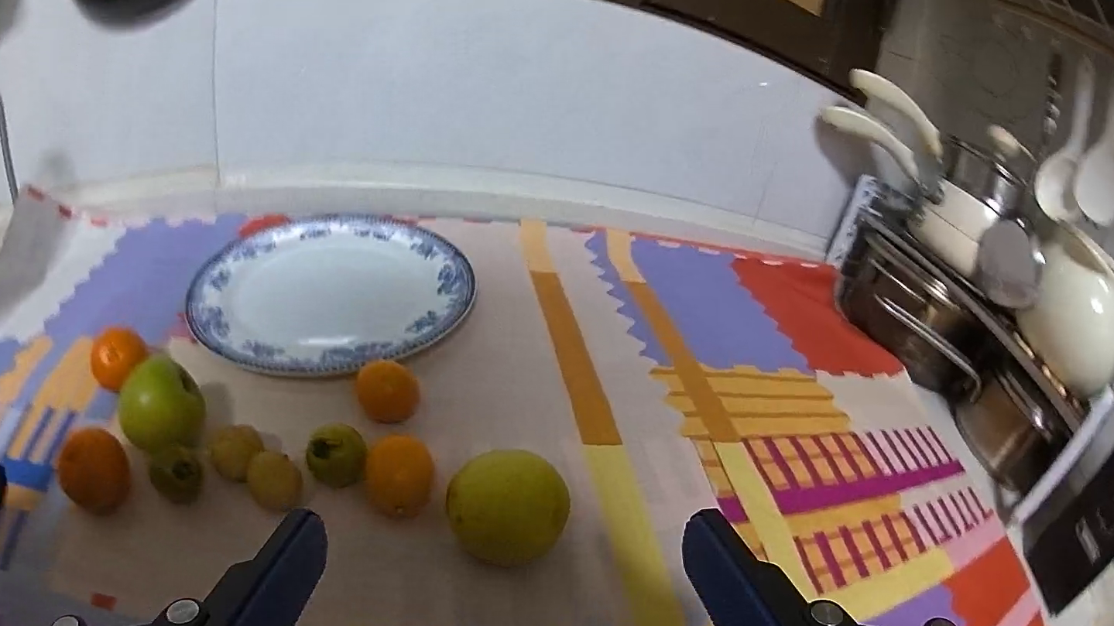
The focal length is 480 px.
Query: Tallying items from right to left across the image, does the large yellow-green fruit at pixel (508, 518) get tallied before the green apple?
Result: Yes.
Query: After exchanging the two side halves of this picture, would the left half contain the blue-rimmed white plate at pixel (332, 299)?
Result: No.
Query: From the camera's angle, does the green apple head right if it's pushed away from the large yellow-green fruit at pixel (508, 518)?
Result: No.
Query: Which image half, right or left, should the arm drop a lid in so it shares a side with the blue-rimmed white plate at pixel (332, 299)?
Result: Left.
